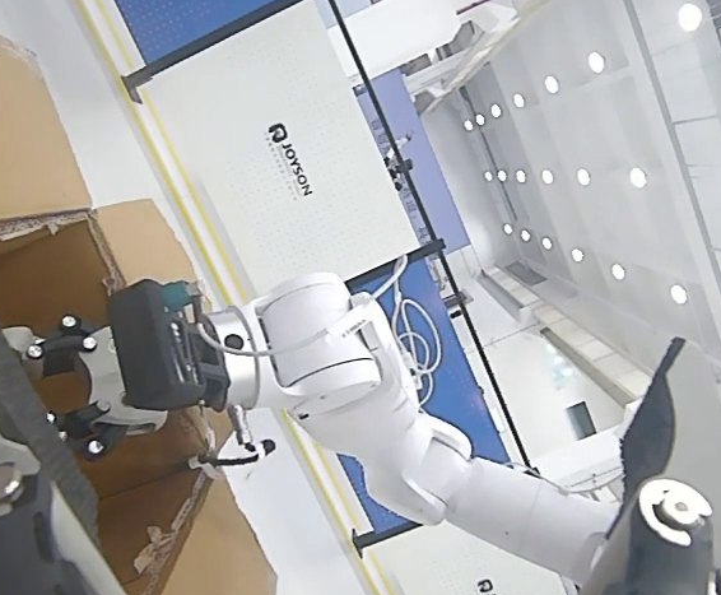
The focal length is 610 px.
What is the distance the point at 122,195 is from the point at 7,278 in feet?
7.45

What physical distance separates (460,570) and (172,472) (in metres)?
3.54

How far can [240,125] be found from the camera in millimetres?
3147

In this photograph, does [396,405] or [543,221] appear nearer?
[396,405]

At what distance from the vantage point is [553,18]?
660.2 cm

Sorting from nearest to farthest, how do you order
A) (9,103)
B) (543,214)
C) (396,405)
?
(9,103)
(396,405)
(543,214)

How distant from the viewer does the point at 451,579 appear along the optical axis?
3623 millimetres

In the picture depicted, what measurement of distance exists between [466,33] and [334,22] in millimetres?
4025

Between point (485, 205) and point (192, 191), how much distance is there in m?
4.85

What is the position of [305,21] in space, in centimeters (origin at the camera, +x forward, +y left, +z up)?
(303.3, 27.5, 137.0)

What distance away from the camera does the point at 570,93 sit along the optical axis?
686.4 cm

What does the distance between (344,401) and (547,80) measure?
746.8 cm

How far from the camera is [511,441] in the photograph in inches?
139.49

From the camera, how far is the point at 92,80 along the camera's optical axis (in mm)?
2770

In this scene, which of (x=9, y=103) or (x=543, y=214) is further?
(x=543, y=214)

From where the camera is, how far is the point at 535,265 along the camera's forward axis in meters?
7.55

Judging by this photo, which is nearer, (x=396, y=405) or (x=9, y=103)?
(x=9, y=103)

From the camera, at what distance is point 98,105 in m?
2.72

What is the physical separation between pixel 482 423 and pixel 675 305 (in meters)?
4.24

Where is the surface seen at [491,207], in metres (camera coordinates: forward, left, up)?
(7.425, -1.578, 1.091)

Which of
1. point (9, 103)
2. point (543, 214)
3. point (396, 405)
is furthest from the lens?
point (543, 214)

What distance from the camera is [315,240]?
3.27 meters

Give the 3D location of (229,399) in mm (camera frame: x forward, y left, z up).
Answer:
(418, 90, -70)
